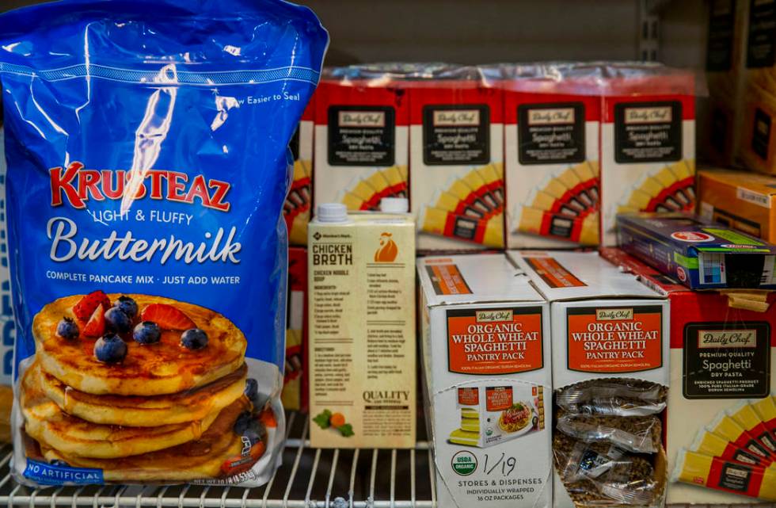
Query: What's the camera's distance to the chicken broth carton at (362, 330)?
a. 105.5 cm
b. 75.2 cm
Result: a. 105.5 cm
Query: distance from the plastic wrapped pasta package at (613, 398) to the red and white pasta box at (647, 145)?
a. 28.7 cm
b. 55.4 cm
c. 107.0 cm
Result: a. 28.7 cm
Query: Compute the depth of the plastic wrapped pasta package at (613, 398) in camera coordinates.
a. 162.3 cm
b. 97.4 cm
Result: b. 97.4 cm
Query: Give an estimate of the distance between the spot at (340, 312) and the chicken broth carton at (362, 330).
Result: 2.6 cm.
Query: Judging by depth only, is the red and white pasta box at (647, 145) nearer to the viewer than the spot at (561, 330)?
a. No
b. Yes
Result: a. No
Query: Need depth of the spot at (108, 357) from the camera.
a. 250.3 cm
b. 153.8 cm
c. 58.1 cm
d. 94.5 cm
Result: d. 94.5 cm
